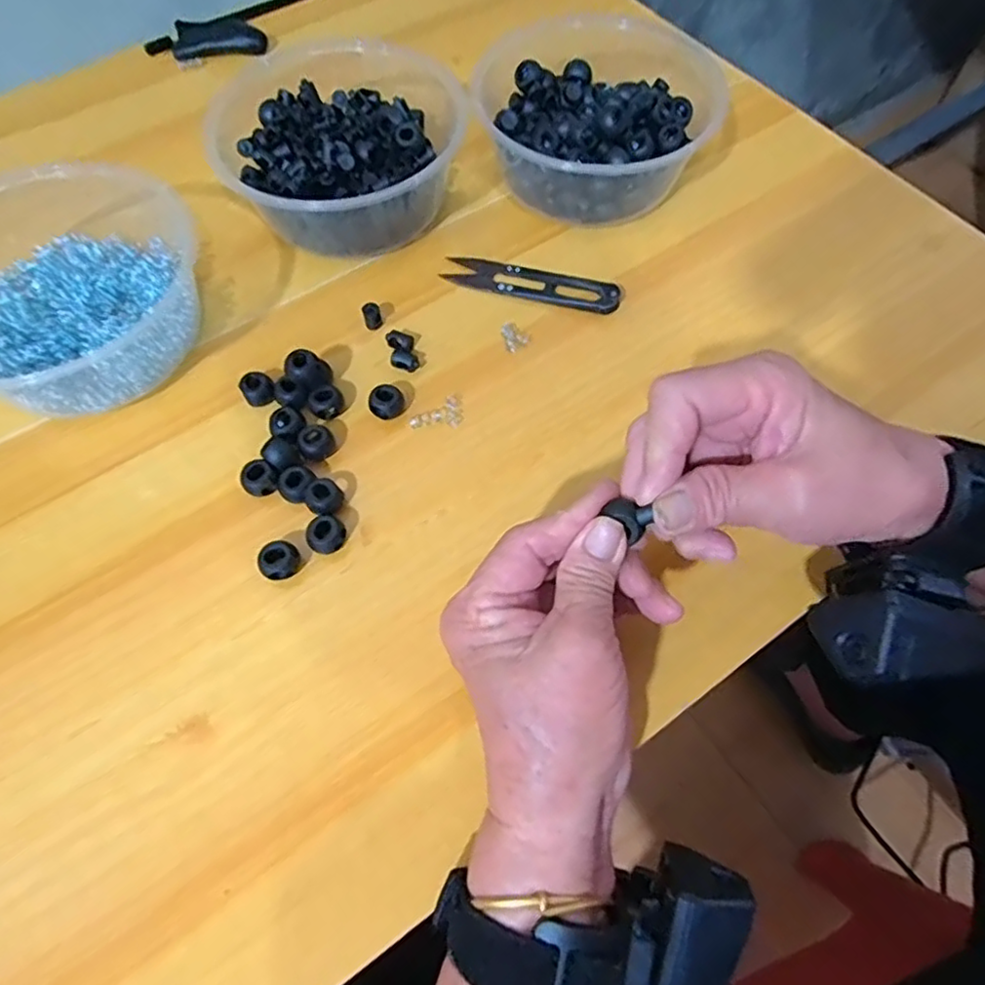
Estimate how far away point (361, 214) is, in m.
0.348
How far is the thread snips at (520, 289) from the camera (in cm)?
35.7
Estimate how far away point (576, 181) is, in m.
0.356
